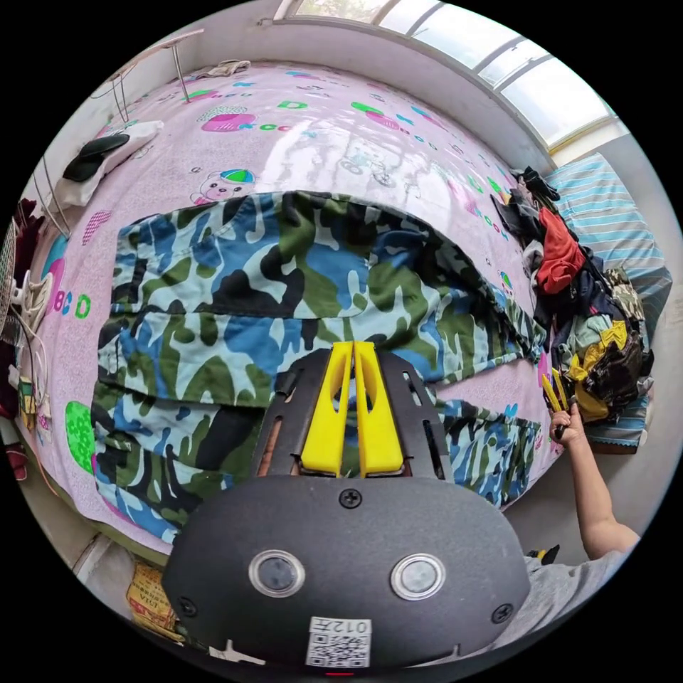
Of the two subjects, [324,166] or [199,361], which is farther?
[324,166]

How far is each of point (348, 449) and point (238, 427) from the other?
0.396 feet

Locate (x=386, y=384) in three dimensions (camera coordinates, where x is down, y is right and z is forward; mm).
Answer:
(18, 19, 90)

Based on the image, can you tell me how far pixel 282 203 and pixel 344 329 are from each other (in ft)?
0.581

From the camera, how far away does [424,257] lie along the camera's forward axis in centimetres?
27.7

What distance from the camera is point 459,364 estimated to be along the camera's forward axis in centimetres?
29.0

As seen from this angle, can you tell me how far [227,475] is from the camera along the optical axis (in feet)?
0.542

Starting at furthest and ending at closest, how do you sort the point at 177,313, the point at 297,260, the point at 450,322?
the point at 450,322 → the point at 297,260 → the point at 177,313

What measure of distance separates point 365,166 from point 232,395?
0.448m

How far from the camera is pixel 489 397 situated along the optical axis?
324mm

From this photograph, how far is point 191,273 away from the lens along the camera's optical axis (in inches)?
7.16

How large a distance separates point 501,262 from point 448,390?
1.354 feet

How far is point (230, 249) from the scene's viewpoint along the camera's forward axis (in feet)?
0.649

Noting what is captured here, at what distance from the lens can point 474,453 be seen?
290 millimetres

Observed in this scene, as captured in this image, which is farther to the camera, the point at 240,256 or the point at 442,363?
the point at 442,363

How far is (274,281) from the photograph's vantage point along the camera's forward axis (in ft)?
0.698

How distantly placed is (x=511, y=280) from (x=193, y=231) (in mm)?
689

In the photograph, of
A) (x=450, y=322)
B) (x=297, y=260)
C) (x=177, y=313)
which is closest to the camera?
(x=177, y=313)

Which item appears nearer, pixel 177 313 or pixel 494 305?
pixel 177 313

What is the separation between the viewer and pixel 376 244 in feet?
0.837

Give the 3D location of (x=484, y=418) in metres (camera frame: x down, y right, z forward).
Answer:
(0.129, 0.248, 0.292)

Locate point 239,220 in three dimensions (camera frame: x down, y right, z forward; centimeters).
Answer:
(-15.7, -13.3, 19.9)

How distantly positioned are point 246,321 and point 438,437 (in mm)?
201
